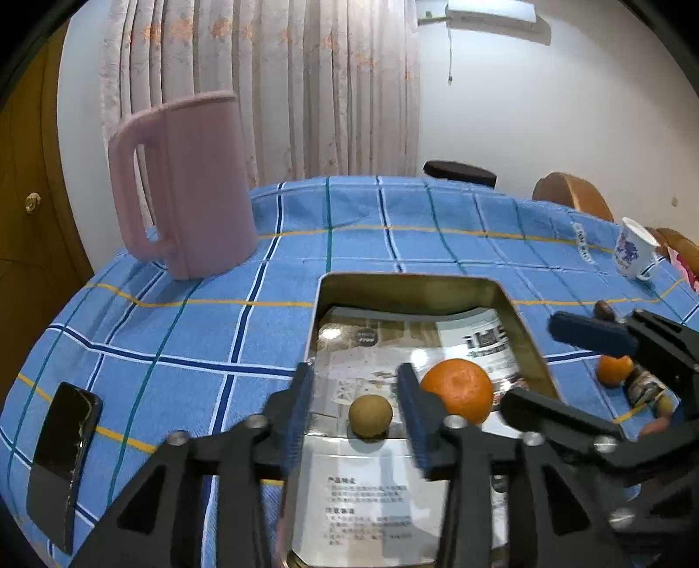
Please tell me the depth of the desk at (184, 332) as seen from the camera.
Maybe 8.3 inches.
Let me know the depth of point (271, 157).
It's roughly 41.3 inches from the lens.
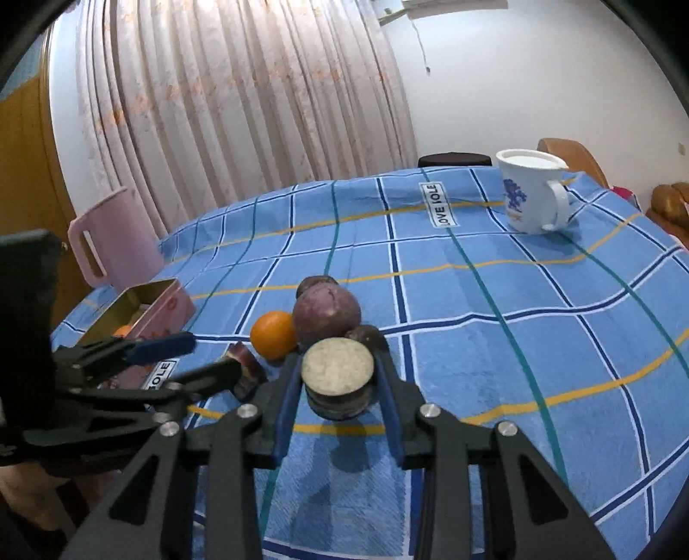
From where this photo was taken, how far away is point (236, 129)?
42.8 inches from the camera.
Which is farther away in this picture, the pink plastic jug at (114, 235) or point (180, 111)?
That would be point (180, 111).
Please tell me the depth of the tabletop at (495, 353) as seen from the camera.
5.7 inches.
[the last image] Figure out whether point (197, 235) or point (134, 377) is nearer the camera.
That's point (134, 377).
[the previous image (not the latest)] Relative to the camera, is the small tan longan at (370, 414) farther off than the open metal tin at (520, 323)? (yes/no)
no
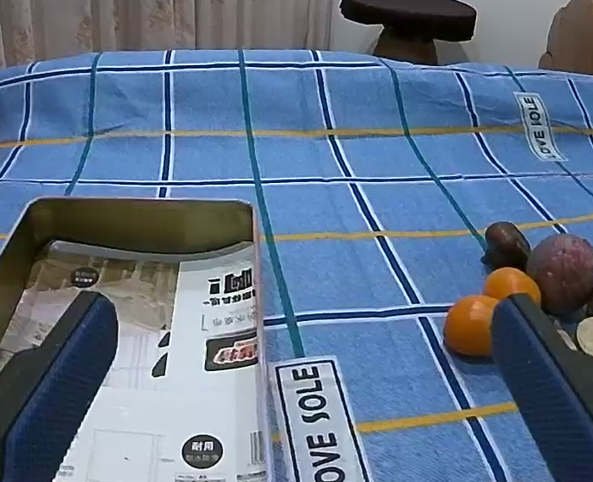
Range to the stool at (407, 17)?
79.1 inches from the camera.
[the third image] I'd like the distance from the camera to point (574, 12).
About 61.2 inches.
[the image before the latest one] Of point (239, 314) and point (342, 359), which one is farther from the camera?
point (239, 314)
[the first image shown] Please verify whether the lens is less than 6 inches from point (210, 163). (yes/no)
no
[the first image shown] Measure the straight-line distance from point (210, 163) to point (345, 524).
About 13.0 inches apart.
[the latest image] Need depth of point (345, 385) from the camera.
Looks like 10.5 inches.
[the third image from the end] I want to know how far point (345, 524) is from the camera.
It's about 4.1 inches away.
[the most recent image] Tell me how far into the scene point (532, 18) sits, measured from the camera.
89.6 inches, roughly.
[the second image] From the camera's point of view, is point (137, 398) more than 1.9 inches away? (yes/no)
yes
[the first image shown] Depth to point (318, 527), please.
4.0 inches or so.
